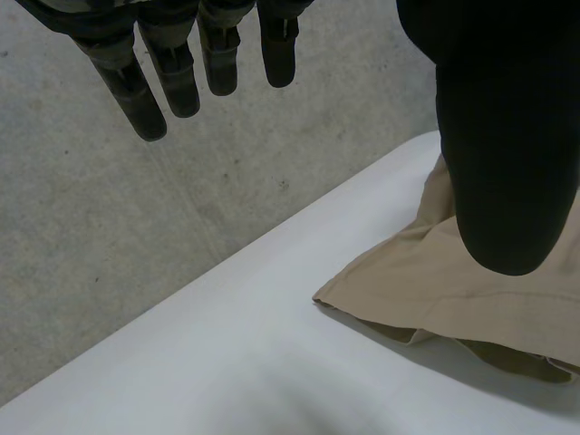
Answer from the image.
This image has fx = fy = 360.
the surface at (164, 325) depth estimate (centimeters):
58.4
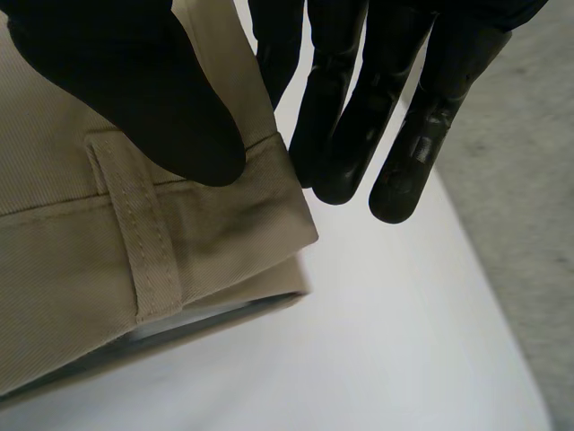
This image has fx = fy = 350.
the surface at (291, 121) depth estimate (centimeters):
37.1
